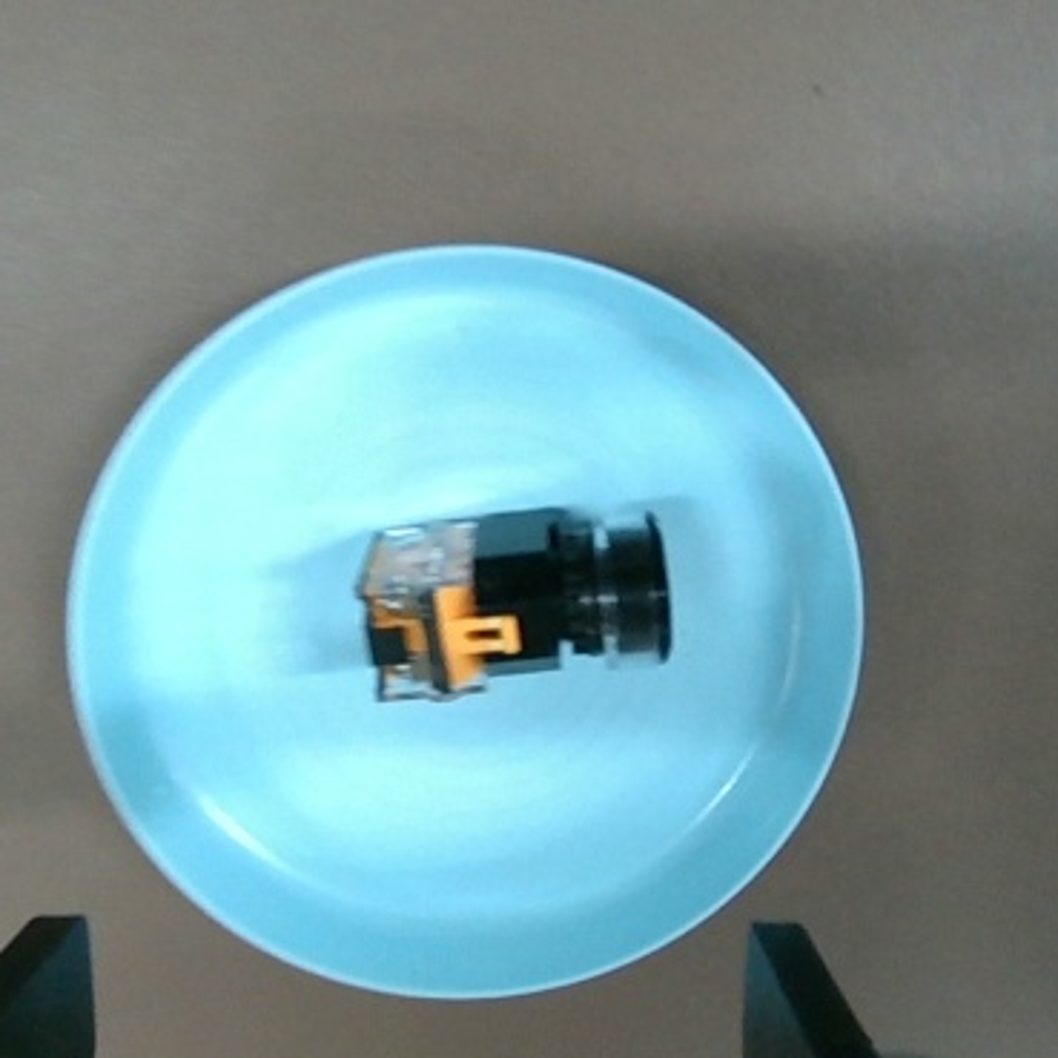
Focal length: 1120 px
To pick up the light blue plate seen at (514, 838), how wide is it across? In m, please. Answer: Something like 0.187m.
